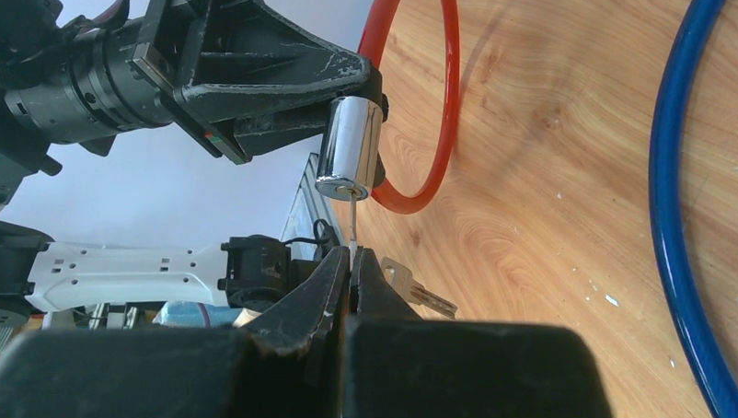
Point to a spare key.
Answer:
[418, 289]

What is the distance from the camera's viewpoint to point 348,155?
0.519 feet

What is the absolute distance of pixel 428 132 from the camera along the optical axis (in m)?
0.404

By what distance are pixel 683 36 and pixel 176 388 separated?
0.253m

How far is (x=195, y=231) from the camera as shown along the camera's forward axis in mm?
782

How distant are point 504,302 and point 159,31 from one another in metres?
0.259

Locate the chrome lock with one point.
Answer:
(350, 151)

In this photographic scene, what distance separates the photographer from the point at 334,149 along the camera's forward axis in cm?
16.0

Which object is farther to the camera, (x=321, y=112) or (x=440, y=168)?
(x=440, y=168)

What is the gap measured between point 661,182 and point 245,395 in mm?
218

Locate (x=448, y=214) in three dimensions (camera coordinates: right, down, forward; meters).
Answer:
(0.070, 0.004, 0.351)

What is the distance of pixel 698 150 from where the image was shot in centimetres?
18.7

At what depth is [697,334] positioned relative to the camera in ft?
0.553

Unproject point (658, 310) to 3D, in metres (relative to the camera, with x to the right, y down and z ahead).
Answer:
(0.140, 0.049, 0.192)

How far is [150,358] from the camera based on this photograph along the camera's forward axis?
32 millimetres

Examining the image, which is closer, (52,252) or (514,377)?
(514,377)

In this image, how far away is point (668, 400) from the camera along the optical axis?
18.2 centimetres

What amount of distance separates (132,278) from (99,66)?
0.289 m

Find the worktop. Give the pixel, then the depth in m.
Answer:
(548, 220), 0.256 m

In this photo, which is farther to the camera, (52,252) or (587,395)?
(52,252)
